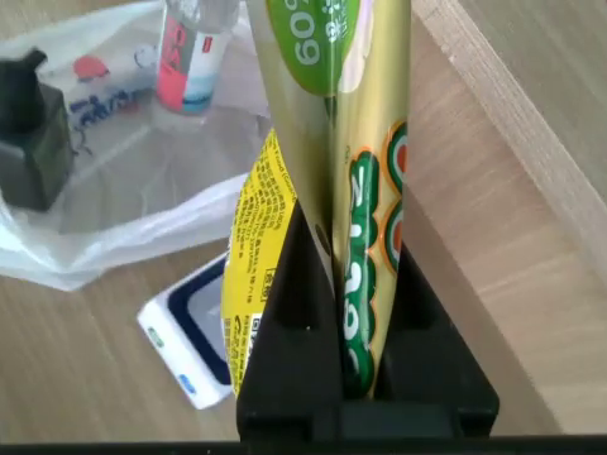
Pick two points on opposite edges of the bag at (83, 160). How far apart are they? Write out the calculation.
Real size ≈ 21.2 cm
Edges: (44, 27), (115, 266)
Size in the image = √((115 - 44)² + (266 - 27)²) = 249 px
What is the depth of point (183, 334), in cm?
31.7
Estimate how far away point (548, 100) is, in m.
0.256
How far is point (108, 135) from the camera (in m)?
0.419
